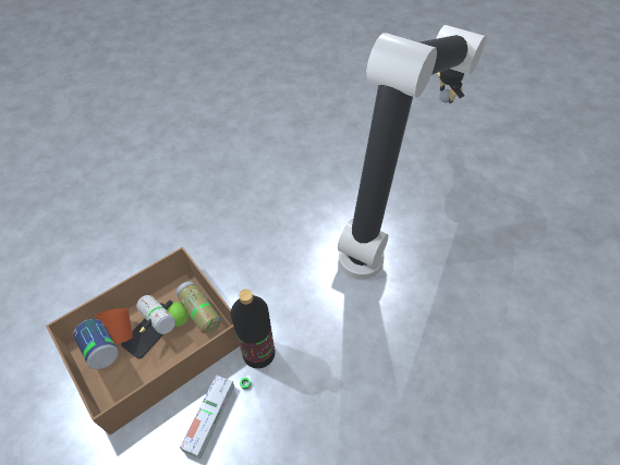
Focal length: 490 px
### Need depth of the can at <95, 344> from the camera. A rough figure will do.
About 116 centimeters.

### what is distance of the box at <207, 417> to the camera
A rough figure will do.
About 119 centimeters.

### depth of the spot at <192, 284>
A rough figure will do.
About 134 centimeters.

### Camera-to-mug at <117, 323> range? A rough figure will do.
About 127 centimeters.

### Distance, the box at <207, 417> to the can at <95, 344>? A rough figure will do.
About 32 centimeters.

### I'd like the distance from the camera to the spot at <444, 186>. A rough figure will do.
About 168 centimeters.

### How much more depth does the spot at <168, 285> have than the spot at <159, 325>? A rough figure will do.
About 20 centimeters.

### The spot at <426, 243>: more than 200 centimeters from the lens or not? Write 1 for yes and 0 for no.
0

